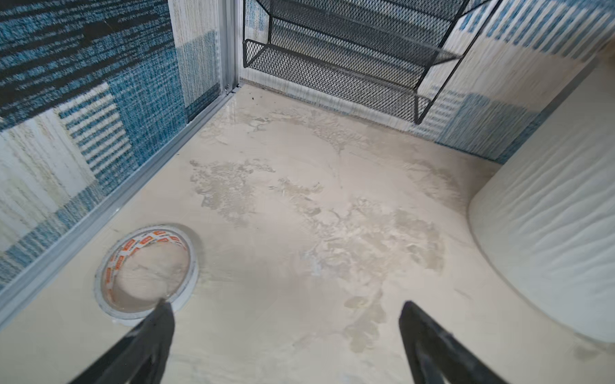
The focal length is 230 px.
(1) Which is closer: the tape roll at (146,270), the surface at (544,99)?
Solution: the tape roll at (146,270)
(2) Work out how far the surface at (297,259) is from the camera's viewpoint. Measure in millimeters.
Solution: 289 mm
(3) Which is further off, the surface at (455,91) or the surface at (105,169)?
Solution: the surface at (455,91)
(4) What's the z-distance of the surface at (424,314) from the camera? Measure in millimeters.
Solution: 87 mm
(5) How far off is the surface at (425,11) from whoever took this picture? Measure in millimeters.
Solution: 396 mm
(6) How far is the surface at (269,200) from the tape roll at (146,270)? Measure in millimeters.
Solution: 168 mm
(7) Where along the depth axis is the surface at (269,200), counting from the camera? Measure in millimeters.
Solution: 335 mm
